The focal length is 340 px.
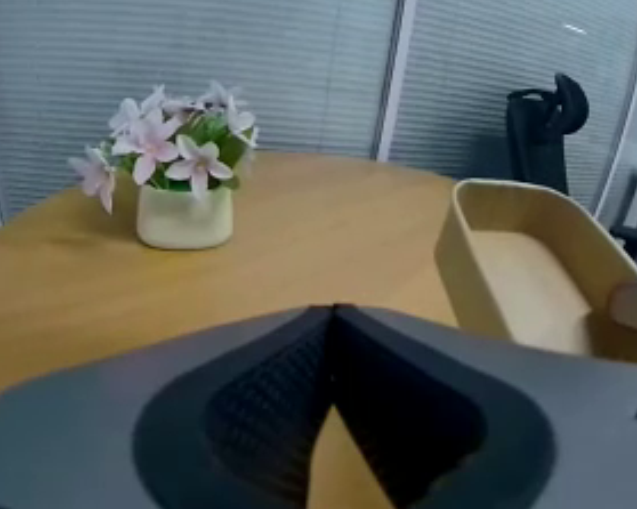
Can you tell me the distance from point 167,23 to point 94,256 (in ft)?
1.849

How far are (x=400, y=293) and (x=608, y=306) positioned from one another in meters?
0.230

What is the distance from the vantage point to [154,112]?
0.332 metres

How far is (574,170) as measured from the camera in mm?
1100

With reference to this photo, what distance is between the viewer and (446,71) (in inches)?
31.20

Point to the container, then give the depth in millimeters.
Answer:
(542, 270), 218 millimeters

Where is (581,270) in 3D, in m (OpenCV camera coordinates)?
(0.178, 0.021, 0.209)

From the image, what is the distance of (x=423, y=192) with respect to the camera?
2.258ft

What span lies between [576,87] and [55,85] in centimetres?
134.5

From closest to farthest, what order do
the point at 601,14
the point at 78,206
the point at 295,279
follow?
1. the point at 295,279
2. the point at 78,206
3. the point at 601,14

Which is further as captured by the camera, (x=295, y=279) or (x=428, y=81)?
(x=428, y=81)

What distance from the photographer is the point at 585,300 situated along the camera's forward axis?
0.206 m

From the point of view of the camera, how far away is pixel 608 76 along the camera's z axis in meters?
0.899

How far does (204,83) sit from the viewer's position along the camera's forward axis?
70.4cm

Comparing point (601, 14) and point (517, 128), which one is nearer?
point (517, 128)

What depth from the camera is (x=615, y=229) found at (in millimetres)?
925

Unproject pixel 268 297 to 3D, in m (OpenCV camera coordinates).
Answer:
(-0.052, 0.046, 0.368)

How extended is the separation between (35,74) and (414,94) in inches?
38.01
